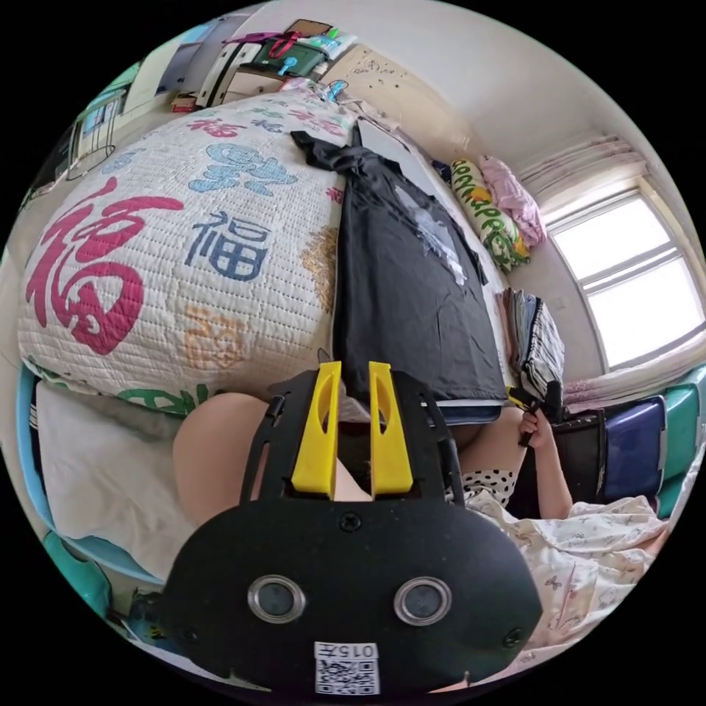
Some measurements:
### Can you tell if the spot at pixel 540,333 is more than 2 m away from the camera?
No

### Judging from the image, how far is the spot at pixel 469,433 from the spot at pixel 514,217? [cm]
174.5 cm

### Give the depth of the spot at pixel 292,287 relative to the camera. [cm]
23.2 cm

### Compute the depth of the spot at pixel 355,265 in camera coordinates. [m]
0.302 m

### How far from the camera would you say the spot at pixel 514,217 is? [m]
1.136 m

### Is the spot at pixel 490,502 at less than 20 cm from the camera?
No

